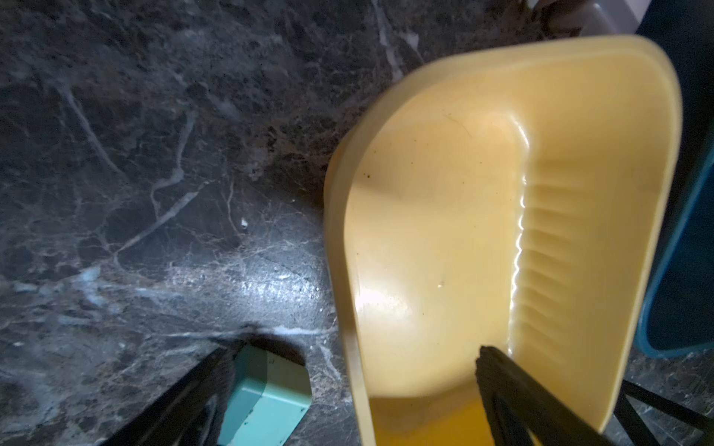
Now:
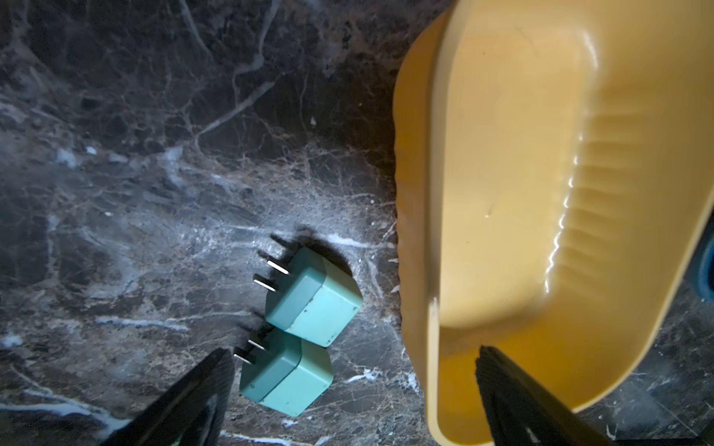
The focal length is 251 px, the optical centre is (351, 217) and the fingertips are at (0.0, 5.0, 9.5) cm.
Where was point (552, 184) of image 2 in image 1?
[502, 248]
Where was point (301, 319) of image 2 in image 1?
[242, 431]
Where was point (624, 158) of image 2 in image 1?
[565, 226]
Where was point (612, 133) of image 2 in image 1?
[552, 202]
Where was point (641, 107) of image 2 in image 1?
[573, 181]
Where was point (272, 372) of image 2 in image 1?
out of view
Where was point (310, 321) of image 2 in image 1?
[253, 432]
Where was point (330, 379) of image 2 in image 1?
out of view
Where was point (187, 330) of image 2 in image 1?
out of view
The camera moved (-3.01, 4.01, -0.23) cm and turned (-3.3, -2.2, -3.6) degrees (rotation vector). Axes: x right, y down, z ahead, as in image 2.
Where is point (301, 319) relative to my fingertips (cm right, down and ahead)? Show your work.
Same point in image 1: (242, 431)
Lens distortion: small
Corrected for the turn = (242, 431) rotated by (3.3, 2.2, 3.6) degrees = (246, 398)
Disparity in y = 398 - 319 = 79 px
Pixels from centre = 398 - 217 = 181 px
Depth = (focal length · move down - pixels from centre · move ahead) / disparity = (251 · 4.01 - 181 · (-0.23)) / 79 = (1006.51 - (-41.63)) / 79 = 1048.14 / 79 = 13.3 cm
Right of the camera ≈ -2.7 cm
Down from the camera ≈ 5.0 cm
Offset = (right, down, depth) - fingertips = (-2.7, 5.0, 13.3) - (0.0, 5.0, 9.5) = (-2.7, 0.0, 3.8) cm
Would the fingertips close on that exact spot? no
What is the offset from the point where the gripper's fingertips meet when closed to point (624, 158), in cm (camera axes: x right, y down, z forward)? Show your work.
Same point in image 1: (565, 226)
Lens distortion: small
Corrected for the turn = (565, 226) rotated by (3.3, 2.2, 3.6) degrees = (581, 226)
Disparity in y = 226 - 158 = 68 px
Pixels from centre = 226 - 217 = 9 px
Depth = (focal length · move down - pixels from centre · move ahead) / disparity = (251 · 4.01 - 9 · (-0.23)) / 68 = (1006.51 - (-2.07)) / 68 = 1008.58 / 68 = 14.8 cm
Right of the camera ≈ 16.2 cm
Down from the camera ≈ -3.3 cm
Offset = (right, down, depth) - fingertips = (16.2, -3.3, 14.8) - (0.0, 5.0, 9.5) = (16.2, -8.3, 5.3) cm
Would the fingertips close on that exact spot? no
